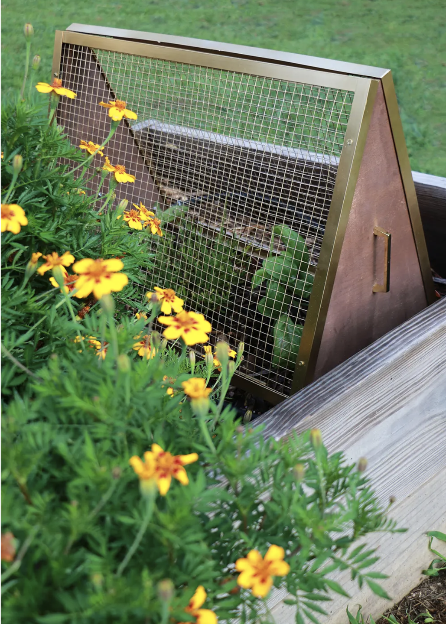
I'd like the real length of the copper side panel at <369, 254>, please. Measure in meters. Just the number.
=> 0.46
If I'm looking through this camera, how far away is the gold metal trim at <231, 51>? Measure in meters. Just the number.
=> 1.44
How far back from the lens is the copper side panel at <369, 254>? Measure in meters. Just the number.
=> 1.45
Give the 3D distance separating the gold metal trim at <231, 51> and the copper side panel at <369, 254>. Measure in meters. Just the number.
=> 0.42
